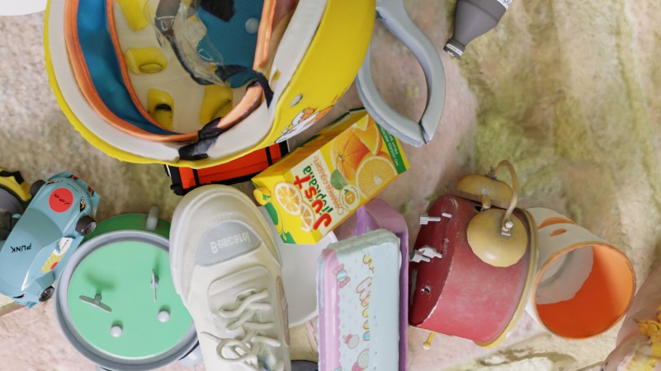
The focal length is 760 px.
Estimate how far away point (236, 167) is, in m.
0.58
